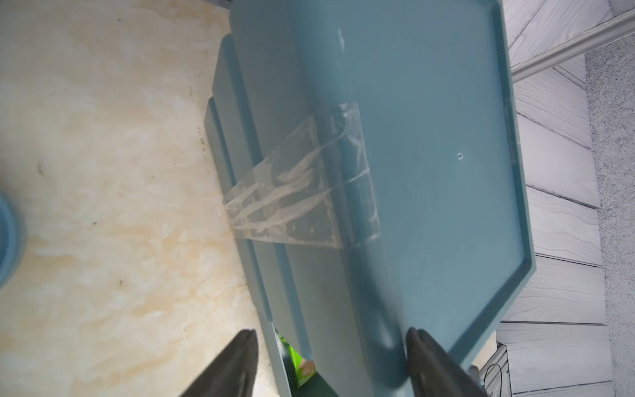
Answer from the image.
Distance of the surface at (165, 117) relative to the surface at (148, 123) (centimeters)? Close to 1.7 cm.
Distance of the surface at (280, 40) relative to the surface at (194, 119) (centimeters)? Close to 21.5 cm.
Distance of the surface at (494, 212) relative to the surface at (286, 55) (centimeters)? Close to 17.3 cm.
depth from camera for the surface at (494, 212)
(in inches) Around 6.5 in.
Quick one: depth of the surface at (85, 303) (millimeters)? It's roughly 198 mm from the lens.
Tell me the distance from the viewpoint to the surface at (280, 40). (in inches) Maybe 3.2 in.
